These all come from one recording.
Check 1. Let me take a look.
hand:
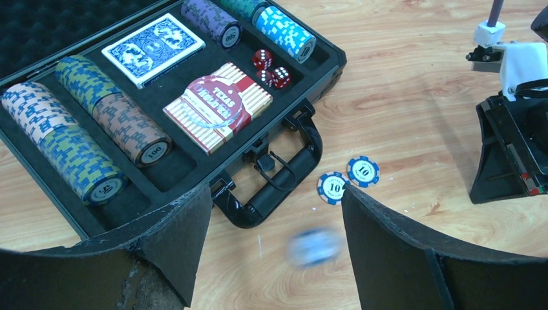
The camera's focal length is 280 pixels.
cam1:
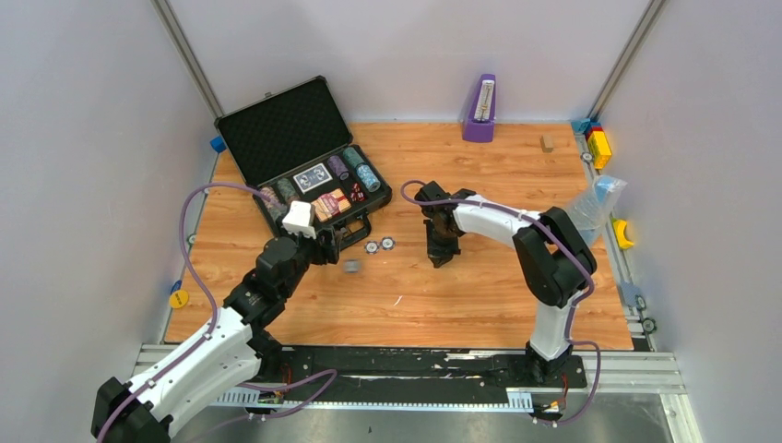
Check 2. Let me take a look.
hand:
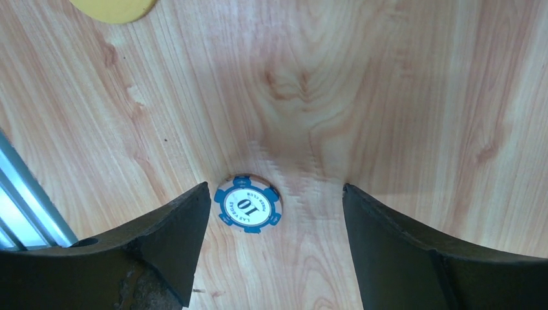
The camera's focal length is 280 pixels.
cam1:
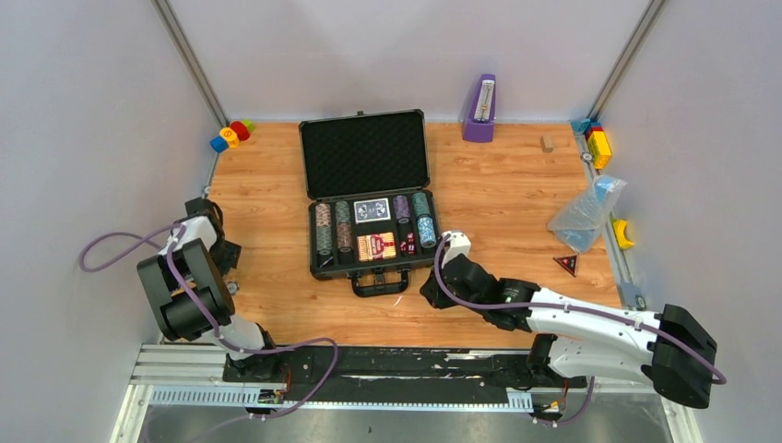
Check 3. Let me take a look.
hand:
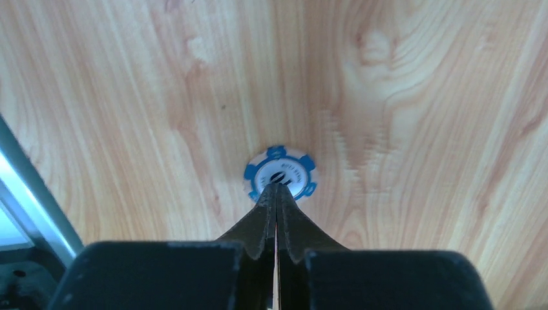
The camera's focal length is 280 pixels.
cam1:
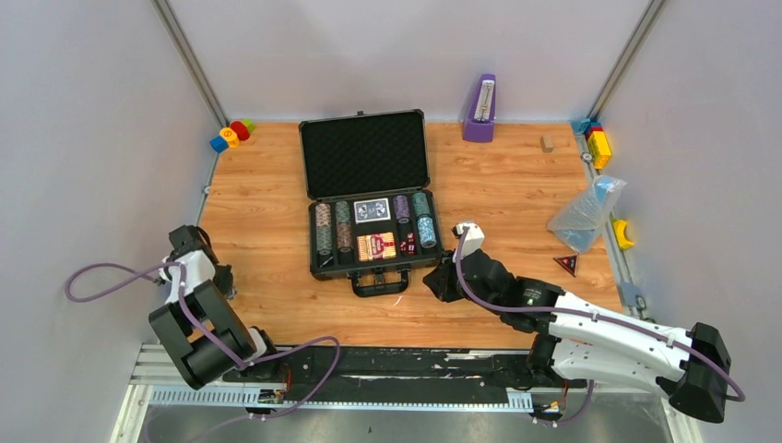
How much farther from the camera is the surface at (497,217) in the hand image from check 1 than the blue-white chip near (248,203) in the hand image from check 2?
6.5 in
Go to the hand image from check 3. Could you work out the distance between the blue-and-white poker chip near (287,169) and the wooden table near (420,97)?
2.9 in
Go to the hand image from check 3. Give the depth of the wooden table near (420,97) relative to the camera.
5.3 in
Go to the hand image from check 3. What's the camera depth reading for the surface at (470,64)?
5.0 in
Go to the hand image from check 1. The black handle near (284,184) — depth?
11.5 in
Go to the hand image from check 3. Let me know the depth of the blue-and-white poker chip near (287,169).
5.7 in
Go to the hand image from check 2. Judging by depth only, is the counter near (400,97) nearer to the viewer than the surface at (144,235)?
No
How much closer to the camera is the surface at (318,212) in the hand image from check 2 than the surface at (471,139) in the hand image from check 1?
8.3 in
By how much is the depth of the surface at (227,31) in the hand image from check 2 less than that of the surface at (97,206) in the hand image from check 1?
5.1 in
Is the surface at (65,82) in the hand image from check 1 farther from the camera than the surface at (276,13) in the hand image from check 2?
Yes
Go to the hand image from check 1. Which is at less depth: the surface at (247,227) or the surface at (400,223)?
The surface at (400,223)
